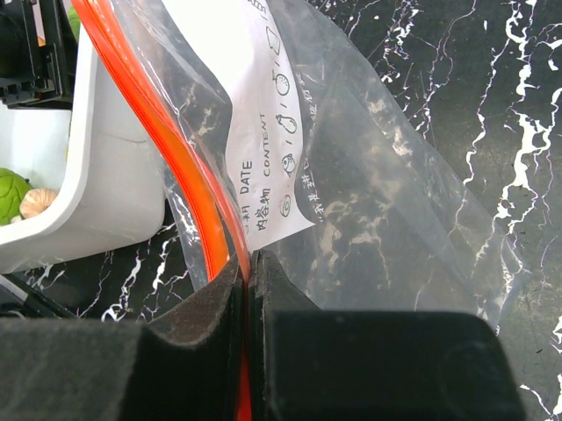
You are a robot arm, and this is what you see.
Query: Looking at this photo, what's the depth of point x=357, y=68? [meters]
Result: Around 0.380 meters.
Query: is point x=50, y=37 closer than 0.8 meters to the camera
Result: Yes.
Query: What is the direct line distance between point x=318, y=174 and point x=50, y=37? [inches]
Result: Around 11.1 inches.
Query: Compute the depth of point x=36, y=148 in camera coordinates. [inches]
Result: Around 20.9 inches.
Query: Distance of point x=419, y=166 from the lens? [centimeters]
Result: Around 33.6 centimeters.
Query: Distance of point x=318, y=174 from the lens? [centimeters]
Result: Around 37.3 centimeters.
